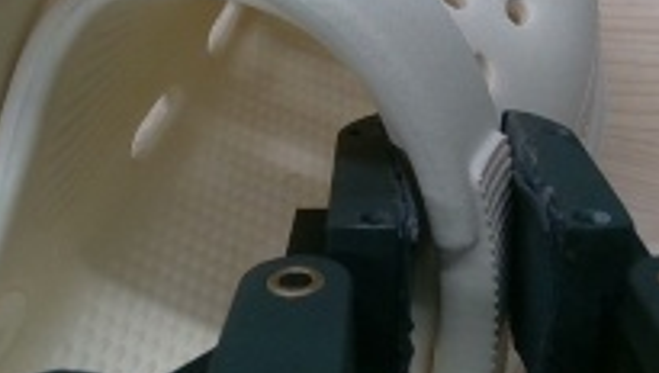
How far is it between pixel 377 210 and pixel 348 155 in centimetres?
1.5

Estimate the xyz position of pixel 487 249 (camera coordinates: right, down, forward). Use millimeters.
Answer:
(20, 8, 88)

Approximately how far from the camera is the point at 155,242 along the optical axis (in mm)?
172

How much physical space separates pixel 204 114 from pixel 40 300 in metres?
0.054

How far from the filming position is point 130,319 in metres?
0.170

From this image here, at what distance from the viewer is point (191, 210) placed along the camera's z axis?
0.569 ft

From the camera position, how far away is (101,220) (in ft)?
0.538

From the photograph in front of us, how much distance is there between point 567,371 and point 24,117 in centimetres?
9.3

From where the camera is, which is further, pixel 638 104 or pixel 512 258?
pixel 638 104

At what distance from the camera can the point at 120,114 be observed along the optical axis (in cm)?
15.1

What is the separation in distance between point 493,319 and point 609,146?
0.139 m

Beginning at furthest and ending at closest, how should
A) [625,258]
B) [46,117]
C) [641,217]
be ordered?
1. [641,217]
2. [46,117]
3. [625,258]

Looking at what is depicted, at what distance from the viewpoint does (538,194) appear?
3.23 inches

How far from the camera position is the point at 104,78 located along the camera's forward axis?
134mm

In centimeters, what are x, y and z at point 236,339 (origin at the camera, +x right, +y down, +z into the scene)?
(-0.8, 1.3, 6.5)

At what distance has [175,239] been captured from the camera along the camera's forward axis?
0.173m

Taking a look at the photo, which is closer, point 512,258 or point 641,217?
point 512,258

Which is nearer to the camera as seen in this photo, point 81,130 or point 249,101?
point 81,130

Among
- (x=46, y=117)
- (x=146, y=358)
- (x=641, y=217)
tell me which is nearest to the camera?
(x=46, y=117)

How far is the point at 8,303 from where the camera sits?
142mm

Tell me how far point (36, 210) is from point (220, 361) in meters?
0.089

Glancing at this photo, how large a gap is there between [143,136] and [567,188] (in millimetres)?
111

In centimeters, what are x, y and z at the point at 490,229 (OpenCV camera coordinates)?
(2.0, 0.5, 8.8)
